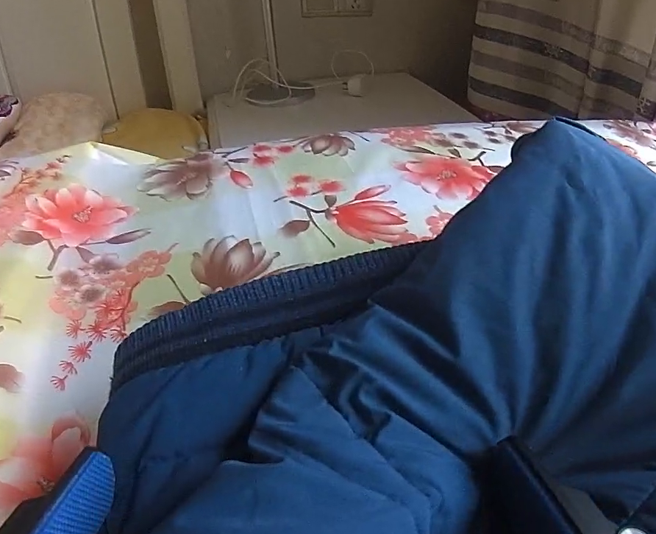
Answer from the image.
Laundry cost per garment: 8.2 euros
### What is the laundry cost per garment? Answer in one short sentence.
The laundry cost is 8.2 euros per garment.

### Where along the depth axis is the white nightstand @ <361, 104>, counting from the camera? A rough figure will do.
Roughly 0.84 m from the viewpoint.

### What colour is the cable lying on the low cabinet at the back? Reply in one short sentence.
The cable is white.

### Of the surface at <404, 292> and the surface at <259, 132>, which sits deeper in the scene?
That would be the surface at <259, 132>.

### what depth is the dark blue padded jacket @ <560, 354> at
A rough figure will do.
Somewhere near 0.11 m.

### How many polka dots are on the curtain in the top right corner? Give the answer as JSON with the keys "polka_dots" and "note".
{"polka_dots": 0, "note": "The curtain has horizontal stripes, not polka dots."}

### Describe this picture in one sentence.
A dark blue padded garment lies on a floral-patterned cover, with a low cabinet, a wall and a curtain behind it.

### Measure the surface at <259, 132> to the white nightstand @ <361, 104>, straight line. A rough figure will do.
Roughly 0.22 m.

